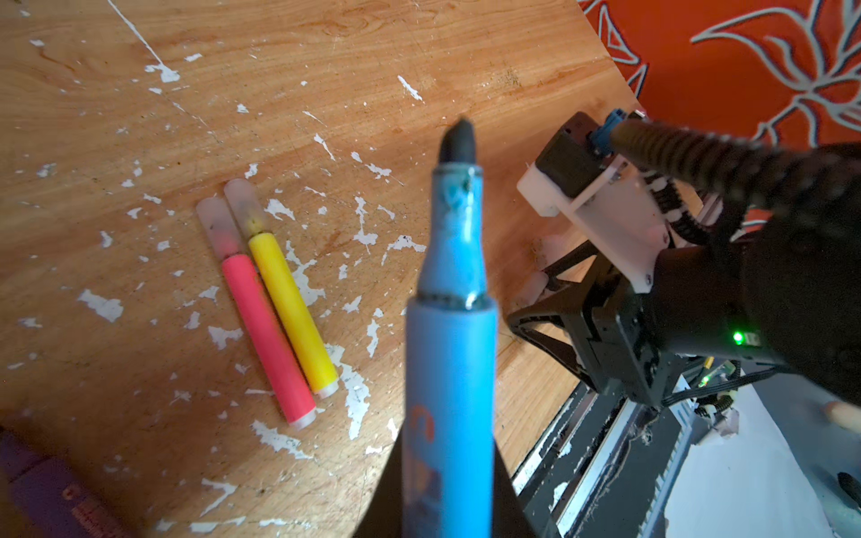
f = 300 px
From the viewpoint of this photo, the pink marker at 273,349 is 170mm away.
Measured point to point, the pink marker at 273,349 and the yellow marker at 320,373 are 29mm apart.
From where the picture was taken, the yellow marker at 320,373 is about 176mm away.
